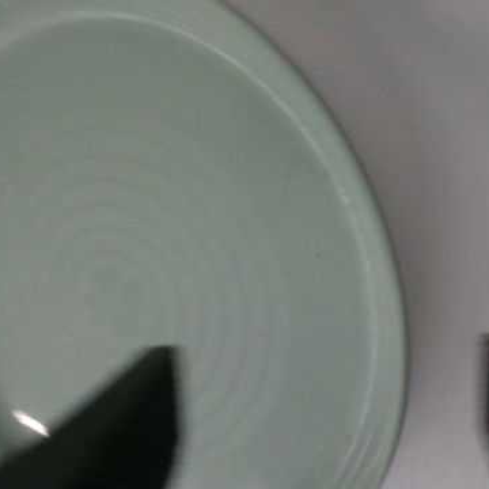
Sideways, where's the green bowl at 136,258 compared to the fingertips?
Left by 5.8 cm.
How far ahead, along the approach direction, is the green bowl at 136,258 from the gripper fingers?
Approx. 6.8 cm.
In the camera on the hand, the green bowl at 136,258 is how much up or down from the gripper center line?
Up by 0.6 cm.
